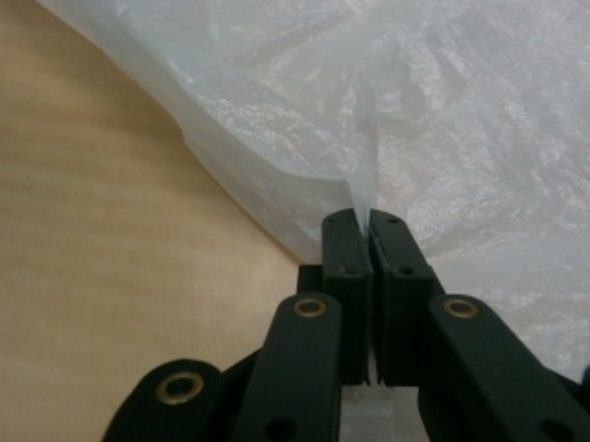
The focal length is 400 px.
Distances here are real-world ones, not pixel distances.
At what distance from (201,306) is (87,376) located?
32 mm

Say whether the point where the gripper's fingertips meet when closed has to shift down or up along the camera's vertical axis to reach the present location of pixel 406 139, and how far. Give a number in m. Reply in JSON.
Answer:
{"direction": "up", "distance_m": 0.031}

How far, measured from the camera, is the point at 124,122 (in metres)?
0.147

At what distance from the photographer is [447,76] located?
0.439ft

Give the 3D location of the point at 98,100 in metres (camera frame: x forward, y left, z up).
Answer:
(0.153, 0.072, 0.045)

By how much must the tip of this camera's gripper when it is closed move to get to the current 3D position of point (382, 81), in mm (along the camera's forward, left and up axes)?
(20, -12, 53)

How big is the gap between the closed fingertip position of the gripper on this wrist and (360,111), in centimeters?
4.3

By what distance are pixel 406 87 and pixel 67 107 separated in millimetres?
122

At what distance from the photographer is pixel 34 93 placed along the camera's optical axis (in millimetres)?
158

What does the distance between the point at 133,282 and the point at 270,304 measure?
39mm

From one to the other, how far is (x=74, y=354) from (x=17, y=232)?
0.046m

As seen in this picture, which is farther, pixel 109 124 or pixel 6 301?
pixel 109 124

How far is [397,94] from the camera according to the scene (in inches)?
5.05

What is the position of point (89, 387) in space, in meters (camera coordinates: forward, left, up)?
(0.102, 0.050, -0.041)

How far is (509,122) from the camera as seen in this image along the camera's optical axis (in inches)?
4.91

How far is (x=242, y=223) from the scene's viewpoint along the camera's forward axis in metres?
0.108

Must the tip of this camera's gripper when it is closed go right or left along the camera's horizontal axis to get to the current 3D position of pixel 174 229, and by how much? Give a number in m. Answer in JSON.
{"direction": "left", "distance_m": 0.053}

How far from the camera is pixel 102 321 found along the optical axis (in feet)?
0.363

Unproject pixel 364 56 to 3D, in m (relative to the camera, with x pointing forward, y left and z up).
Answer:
(0.139, -0.024, 0.058)

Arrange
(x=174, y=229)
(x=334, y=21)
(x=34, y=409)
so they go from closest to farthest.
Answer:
(x=34, y=409) → (x=174, y=229) → (x=334, y=21)

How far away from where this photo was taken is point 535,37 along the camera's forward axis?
0.146 metres

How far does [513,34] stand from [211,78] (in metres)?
0.114

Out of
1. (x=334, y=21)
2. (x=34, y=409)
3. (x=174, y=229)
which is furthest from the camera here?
(x=334, y=21)

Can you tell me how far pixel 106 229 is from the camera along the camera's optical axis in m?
0.125

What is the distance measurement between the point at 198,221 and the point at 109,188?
0.033 meters

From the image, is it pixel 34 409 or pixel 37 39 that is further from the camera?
pixel 37 39
